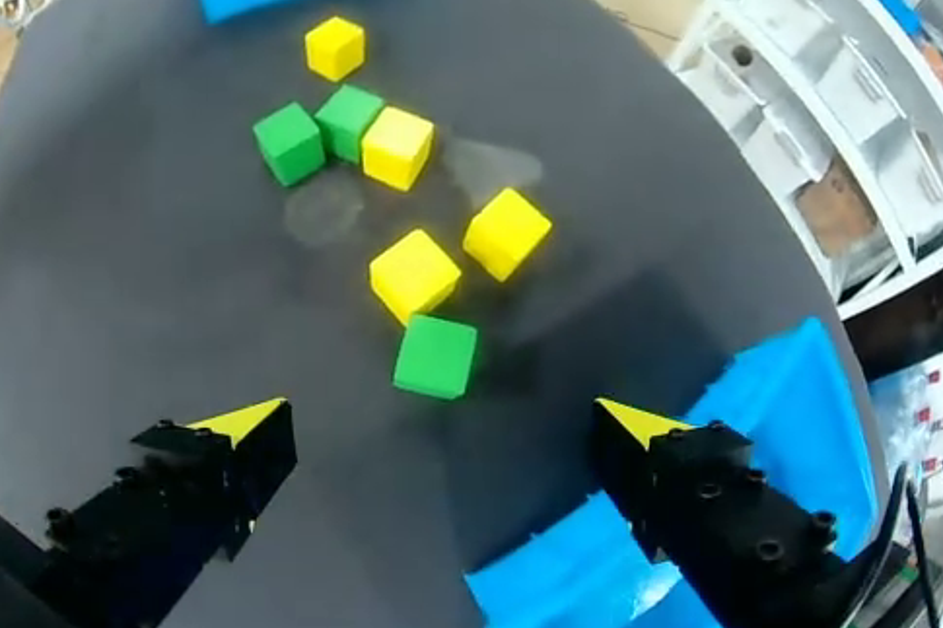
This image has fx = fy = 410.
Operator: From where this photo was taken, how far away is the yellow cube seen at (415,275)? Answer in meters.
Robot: 0.179 meters
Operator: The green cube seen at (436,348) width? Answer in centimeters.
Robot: 3.0 centimeters
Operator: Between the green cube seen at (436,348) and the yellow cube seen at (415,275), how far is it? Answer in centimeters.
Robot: 3.4 centimeters
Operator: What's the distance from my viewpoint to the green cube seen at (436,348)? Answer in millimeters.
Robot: 167 millimeters
